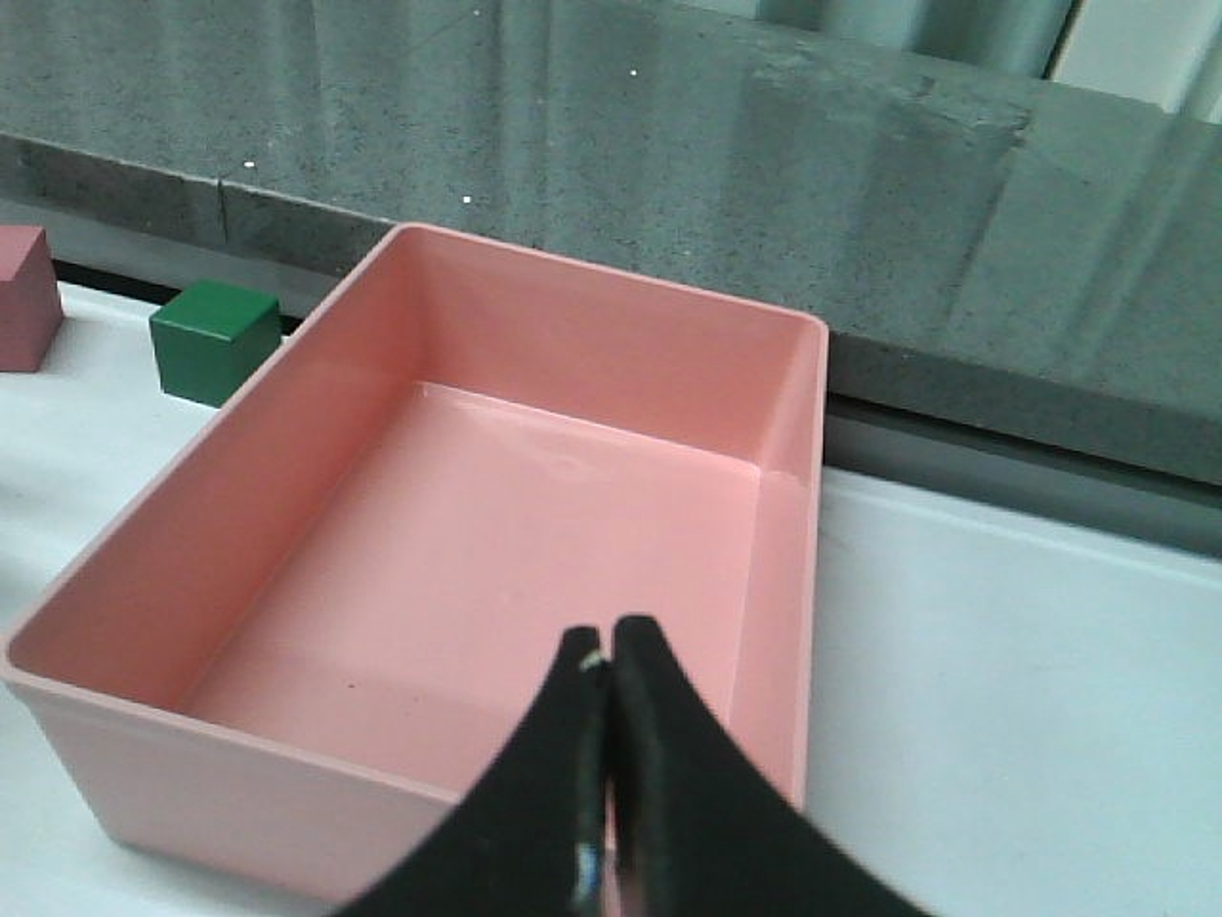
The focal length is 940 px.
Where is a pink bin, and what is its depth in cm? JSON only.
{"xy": [503, 447], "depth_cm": 52.3}
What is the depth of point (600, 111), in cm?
71.7
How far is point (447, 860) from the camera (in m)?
0.067
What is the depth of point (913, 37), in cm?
100.4
